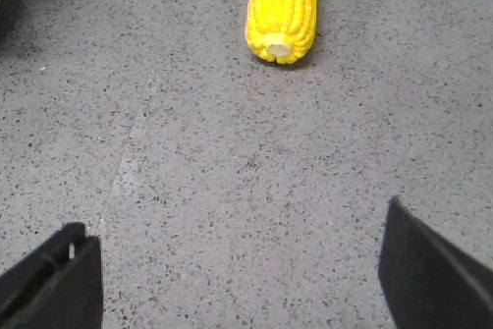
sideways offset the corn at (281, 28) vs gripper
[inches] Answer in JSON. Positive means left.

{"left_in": -1.3}

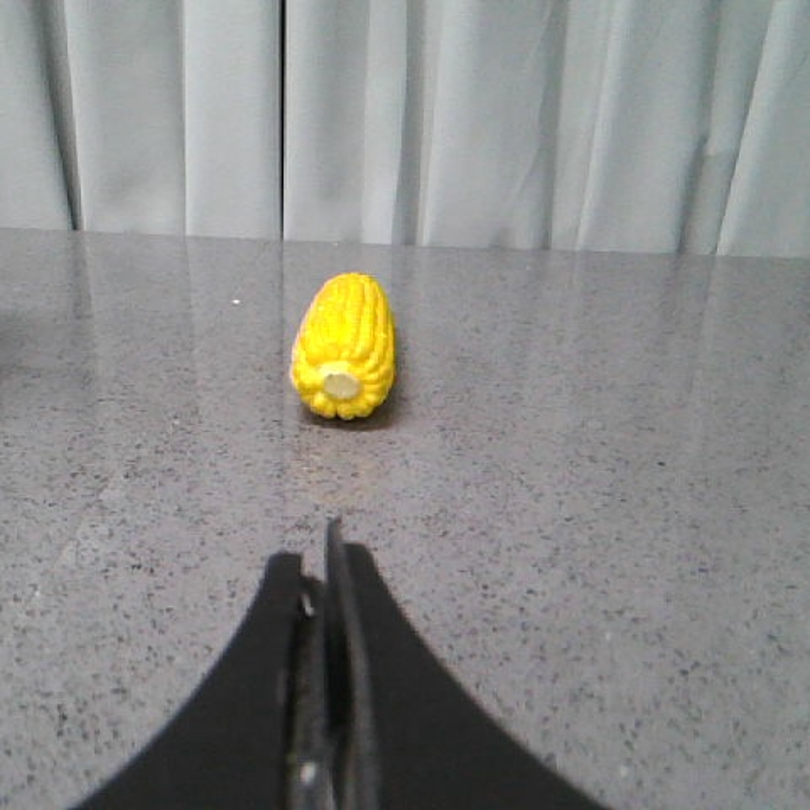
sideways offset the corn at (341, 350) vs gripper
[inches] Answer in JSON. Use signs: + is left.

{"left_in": -0.5}

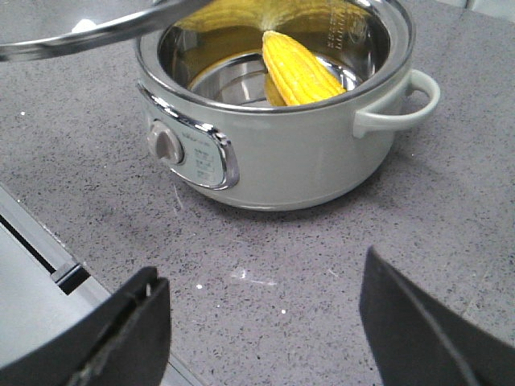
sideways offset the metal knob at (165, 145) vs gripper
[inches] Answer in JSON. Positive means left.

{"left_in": 3.1}

